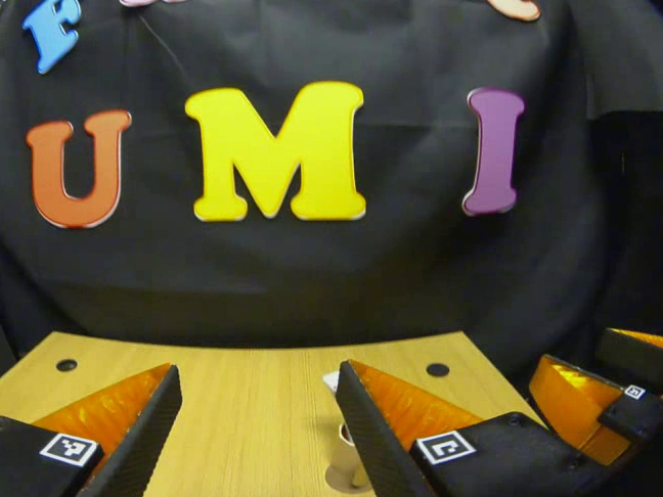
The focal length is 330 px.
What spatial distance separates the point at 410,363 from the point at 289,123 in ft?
2.084

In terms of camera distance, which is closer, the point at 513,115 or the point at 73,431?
the point at 73,431

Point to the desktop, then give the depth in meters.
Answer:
[246, 433], 0.446 meters

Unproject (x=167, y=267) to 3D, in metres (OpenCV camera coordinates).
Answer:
(-0.367, 0.052, 0.670)

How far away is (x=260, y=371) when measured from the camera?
0.629m

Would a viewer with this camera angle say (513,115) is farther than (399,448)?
Yes

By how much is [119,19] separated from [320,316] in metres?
0.960

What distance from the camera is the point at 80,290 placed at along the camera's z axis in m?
0.650

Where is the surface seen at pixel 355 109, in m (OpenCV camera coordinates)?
(0.060, -0.318, 0.616)

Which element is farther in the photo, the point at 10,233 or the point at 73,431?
the point at 10,233

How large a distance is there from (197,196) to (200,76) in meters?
0.298

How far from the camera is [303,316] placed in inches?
29.59

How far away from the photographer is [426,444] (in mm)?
72

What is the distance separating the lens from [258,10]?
513 millimetres

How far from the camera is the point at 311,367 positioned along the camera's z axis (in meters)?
0.657

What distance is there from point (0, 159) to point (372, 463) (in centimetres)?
103.0

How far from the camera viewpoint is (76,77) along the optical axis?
493mm

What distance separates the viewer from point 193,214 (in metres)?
0.643

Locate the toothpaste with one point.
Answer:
(330,382)

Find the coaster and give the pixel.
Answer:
(342,478)
